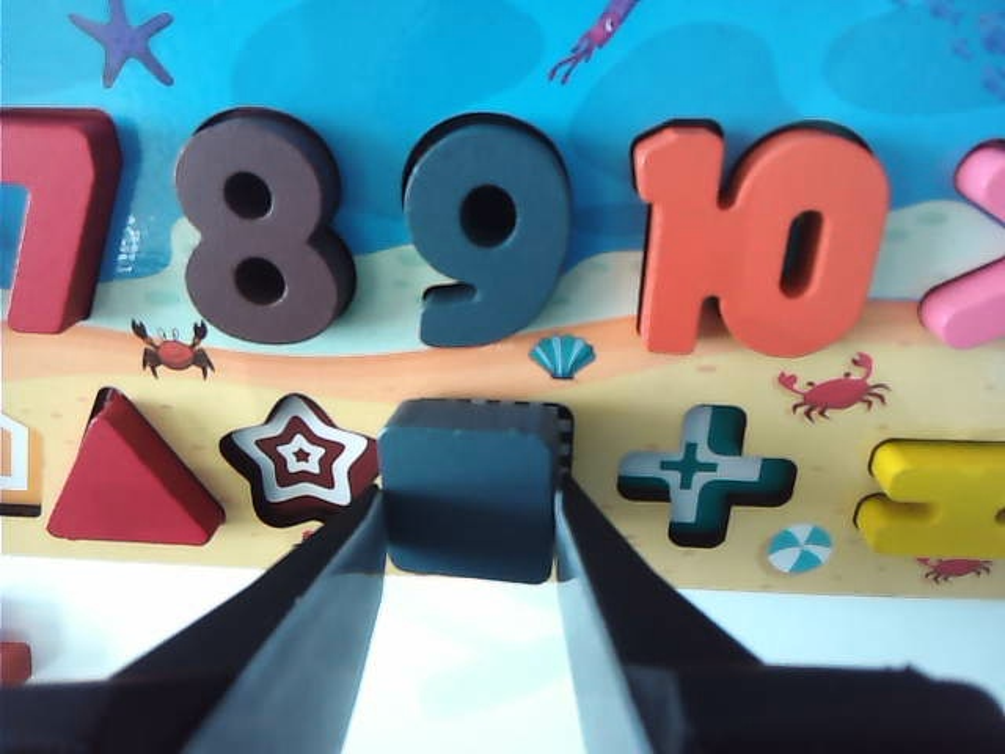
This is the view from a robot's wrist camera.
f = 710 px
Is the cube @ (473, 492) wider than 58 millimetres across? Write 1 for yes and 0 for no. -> 0
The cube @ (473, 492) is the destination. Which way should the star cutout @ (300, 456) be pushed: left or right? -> right
